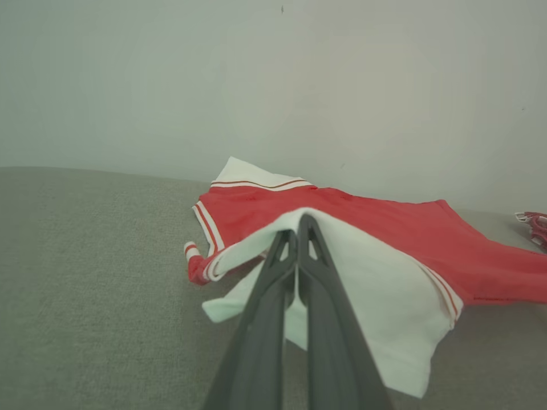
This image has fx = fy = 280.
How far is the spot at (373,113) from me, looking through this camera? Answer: About 55.5 cm from the camera.
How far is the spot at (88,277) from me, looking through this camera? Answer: About 23.6 cm from the camera.
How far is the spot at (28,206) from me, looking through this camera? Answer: About 31.0 cm from the camera.
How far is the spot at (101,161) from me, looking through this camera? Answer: About 54.6 cm from the camera.
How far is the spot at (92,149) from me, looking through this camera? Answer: About 53.4 cm from the camera.
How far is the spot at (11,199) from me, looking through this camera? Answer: About 31.9 cm from the camera.
